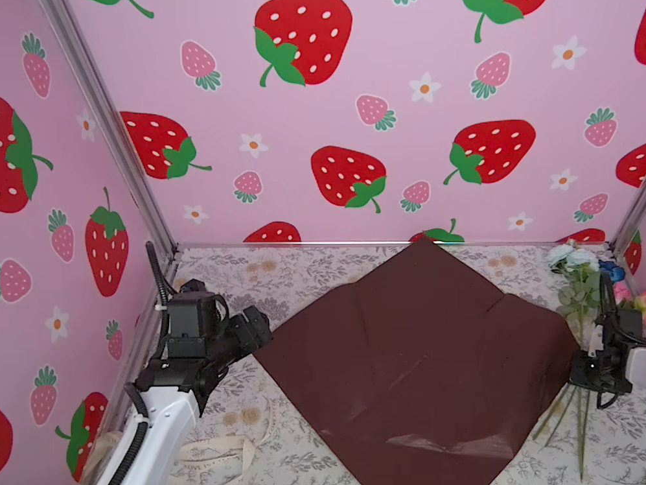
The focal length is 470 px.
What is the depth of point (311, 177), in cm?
113.1
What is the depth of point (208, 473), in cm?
87.1
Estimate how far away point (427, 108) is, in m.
0.997
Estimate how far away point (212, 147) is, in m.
1.067
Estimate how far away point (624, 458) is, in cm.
88.7
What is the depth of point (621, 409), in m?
0.953
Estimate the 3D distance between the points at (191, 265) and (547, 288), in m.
0.899
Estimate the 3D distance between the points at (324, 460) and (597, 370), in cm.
52.0
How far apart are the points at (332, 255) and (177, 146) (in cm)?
43.9
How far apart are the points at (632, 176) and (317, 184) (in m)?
0.752
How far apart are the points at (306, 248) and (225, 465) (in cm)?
57.6
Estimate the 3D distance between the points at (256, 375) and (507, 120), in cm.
76.7
